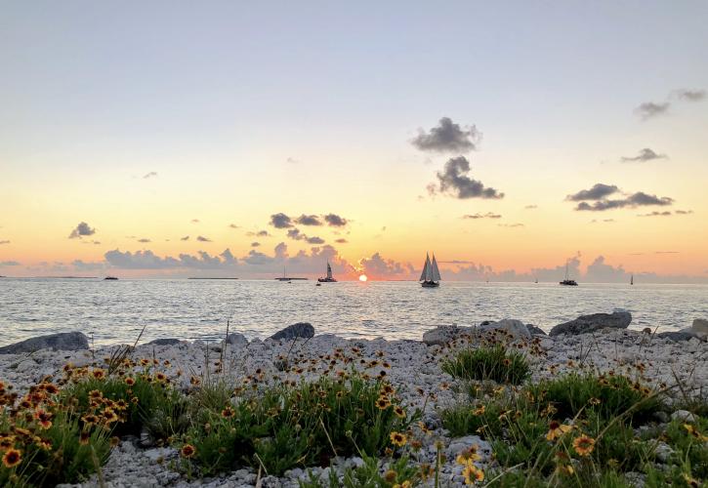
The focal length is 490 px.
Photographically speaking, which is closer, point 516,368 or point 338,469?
point 338,469

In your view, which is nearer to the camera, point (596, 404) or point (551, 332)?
point (596, 404)

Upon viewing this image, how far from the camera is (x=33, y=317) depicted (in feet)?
104

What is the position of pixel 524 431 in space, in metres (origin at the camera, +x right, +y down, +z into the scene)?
(1.62, 1.79, 4.69)

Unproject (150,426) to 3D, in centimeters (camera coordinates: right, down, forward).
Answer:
(-223, 200, 541)

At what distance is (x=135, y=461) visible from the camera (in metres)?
4.84

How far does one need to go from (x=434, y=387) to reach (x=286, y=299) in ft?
194

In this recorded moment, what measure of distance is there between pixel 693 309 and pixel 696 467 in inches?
1882

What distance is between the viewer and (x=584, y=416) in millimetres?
5930

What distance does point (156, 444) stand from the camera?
530cm

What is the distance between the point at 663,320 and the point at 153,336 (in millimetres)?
29247

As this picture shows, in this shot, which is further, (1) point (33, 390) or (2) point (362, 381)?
(2) point (362, 381)

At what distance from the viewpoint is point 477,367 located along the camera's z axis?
8.48 m

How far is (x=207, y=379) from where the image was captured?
6375 millimetres

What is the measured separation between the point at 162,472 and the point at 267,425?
102cm

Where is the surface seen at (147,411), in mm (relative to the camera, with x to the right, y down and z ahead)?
(-2354, 1913, 5637)

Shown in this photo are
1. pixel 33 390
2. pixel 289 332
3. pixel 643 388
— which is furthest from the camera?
pixel 289 332

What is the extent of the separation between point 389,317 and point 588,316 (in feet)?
55.5

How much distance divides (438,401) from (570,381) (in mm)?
1727

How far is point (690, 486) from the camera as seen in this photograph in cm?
258

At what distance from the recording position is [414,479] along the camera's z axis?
343 centimetres

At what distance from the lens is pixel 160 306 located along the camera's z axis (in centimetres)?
4366

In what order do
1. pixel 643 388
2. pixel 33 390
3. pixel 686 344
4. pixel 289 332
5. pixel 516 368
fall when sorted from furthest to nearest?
pixel 289 332
pixel 686 344
pixel 516 368
pixel 643 388
pixel 33 390
